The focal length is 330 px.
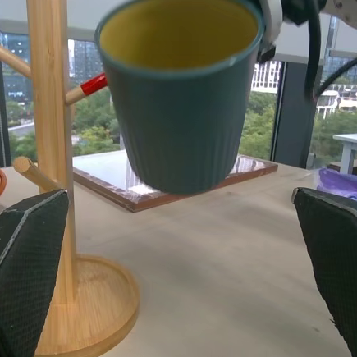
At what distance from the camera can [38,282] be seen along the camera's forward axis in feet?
0.239

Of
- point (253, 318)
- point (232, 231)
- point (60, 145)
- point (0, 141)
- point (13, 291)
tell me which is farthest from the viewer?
point (0, 141)

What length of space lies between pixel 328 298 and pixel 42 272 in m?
0.070

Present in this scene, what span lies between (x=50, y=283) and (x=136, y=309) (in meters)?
0.190

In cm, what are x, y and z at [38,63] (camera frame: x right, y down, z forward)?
(-8.2, -6.8, 18.4)

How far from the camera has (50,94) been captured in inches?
7.59

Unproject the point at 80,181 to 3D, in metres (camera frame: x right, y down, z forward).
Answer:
(-0.178, 0.006, 0.581)

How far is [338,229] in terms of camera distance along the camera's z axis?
80mm

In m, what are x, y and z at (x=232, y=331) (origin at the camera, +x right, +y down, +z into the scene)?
(0.041, 0.118, 0.251)

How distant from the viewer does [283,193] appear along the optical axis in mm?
600

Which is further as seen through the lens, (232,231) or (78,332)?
(232,231)

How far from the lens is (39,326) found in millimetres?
74

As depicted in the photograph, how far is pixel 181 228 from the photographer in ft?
1.400

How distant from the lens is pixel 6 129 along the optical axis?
65.5cm

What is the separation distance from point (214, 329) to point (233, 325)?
0.055 ft

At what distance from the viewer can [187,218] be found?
1.501 feet

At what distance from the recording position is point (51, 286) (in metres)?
0.083

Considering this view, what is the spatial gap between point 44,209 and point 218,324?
218 millimetres

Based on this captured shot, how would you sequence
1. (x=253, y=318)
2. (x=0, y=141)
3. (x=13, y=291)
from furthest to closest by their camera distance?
(x=0, y=141) → (x=253, y=318) → (x=13, y=291)

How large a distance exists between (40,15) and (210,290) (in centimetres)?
25.5

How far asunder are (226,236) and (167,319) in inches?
6.74

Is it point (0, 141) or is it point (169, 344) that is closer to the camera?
point (169, 344)
